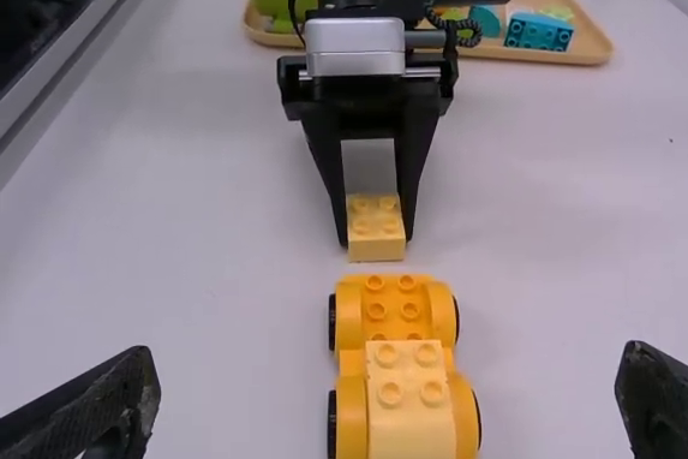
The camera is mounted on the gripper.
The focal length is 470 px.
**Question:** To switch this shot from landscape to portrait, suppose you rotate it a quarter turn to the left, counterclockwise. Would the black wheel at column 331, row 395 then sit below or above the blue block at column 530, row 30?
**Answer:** below

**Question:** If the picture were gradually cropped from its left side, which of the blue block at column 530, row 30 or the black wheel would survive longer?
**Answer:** the blue block

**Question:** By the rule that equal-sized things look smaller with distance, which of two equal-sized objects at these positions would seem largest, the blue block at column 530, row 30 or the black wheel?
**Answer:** the black wheel

